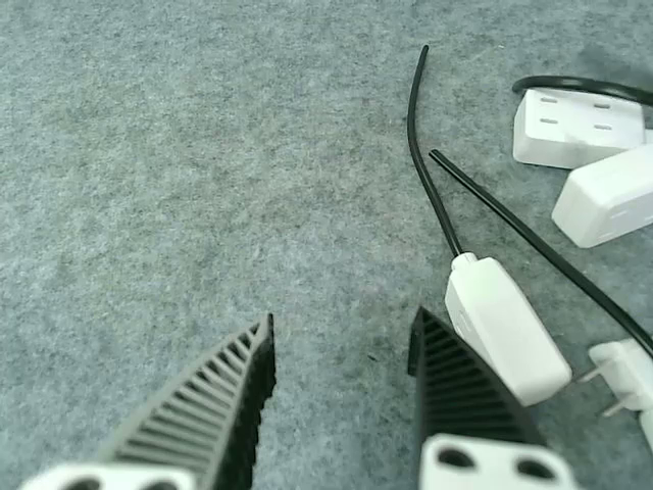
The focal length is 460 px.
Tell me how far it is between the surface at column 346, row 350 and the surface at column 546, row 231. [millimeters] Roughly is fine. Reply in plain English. The surface at column 546, row 231 lies at a distance from the surface at column 346, row 350 of about 100 mm.
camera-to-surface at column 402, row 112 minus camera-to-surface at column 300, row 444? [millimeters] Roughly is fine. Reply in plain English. Relative to the surface at column 300, row 444, the surface at column 402, row 112 is further back by 64 mm.
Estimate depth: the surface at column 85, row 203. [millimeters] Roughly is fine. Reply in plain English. Relative to the camera, the surface at column 85, row 203 sits at a depth of 236 mm.
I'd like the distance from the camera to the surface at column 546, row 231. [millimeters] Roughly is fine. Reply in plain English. Seen from the camera, the surface at column 546, row 231 lies at a depth of 198 mm.
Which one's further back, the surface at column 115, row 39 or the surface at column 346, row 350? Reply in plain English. Between the surface at column 115, row 39 and the surface at column 346, row 350, the greater distance from the camera belongs to the surface at column 115, row 39.
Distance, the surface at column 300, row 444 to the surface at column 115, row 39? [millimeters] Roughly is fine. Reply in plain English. As the crow flies, the surface at column 300, row 444 to the surface at column 115, row 39 is 265 mm.
